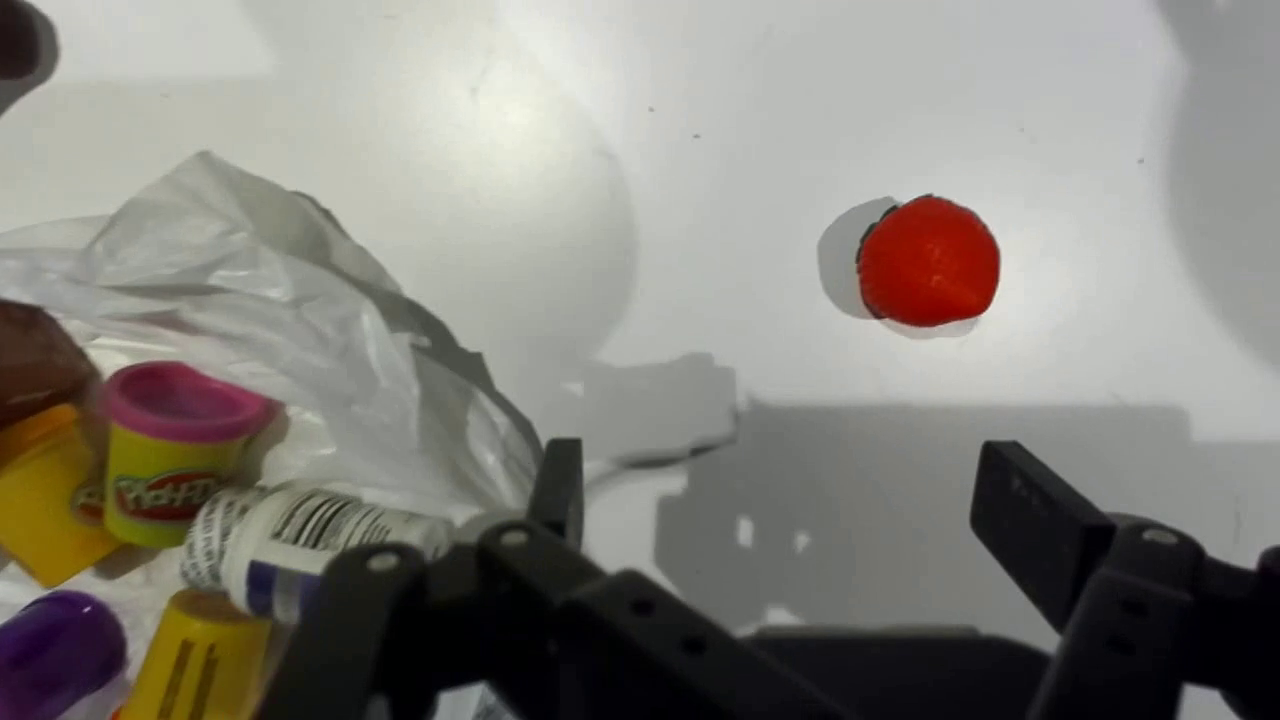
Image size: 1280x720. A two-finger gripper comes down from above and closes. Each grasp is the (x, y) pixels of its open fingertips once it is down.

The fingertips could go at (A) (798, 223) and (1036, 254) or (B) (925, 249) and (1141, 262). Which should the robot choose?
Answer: A

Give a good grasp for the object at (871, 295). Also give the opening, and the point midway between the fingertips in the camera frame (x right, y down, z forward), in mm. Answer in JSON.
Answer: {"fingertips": [[906, 353], [918, 170]], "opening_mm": 65, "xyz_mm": [97, -36, 263]}

